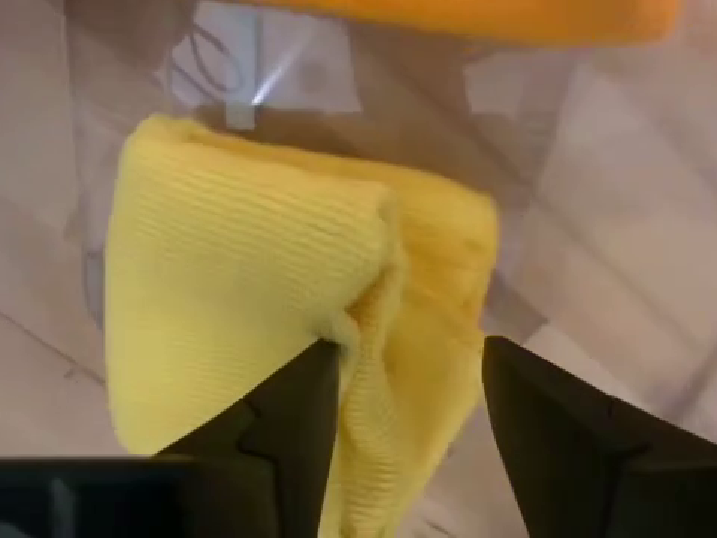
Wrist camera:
1. What is the Euclidean distance from the gripper fingertips to the folded yellow towel seen at (290, 269)?
1.3 in
